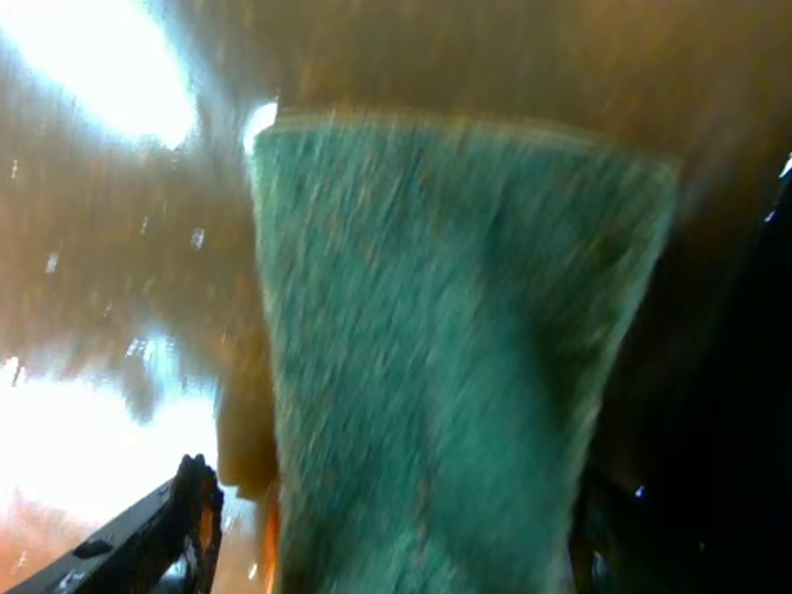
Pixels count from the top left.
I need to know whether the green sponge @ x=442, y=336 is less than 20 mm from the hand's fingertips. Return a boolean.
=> False
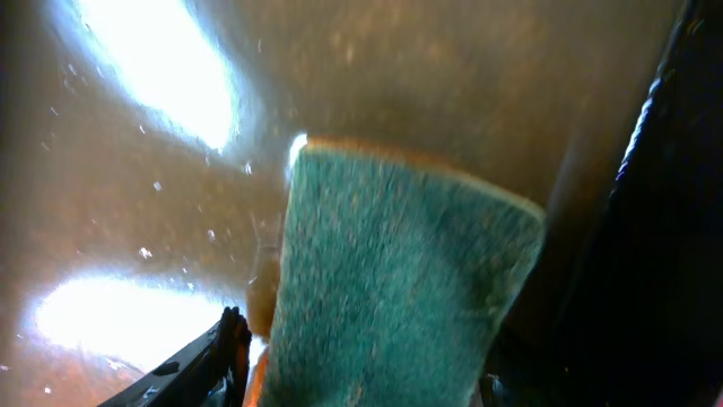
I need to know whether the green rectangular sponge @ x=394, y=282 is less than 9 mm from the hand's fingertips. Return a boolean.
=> False
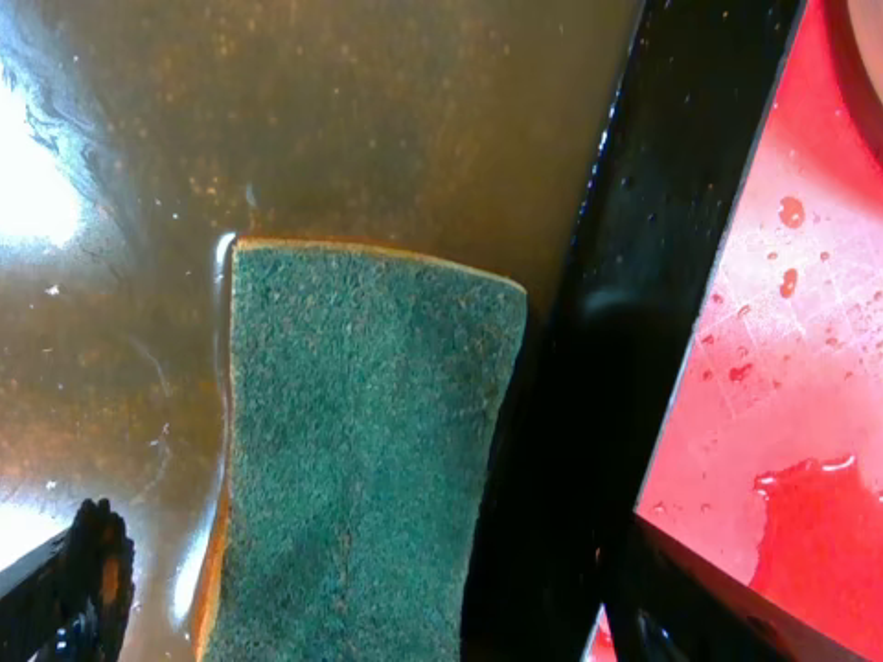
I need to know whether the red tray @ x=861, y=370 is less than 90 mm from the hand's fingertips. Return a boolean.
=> False
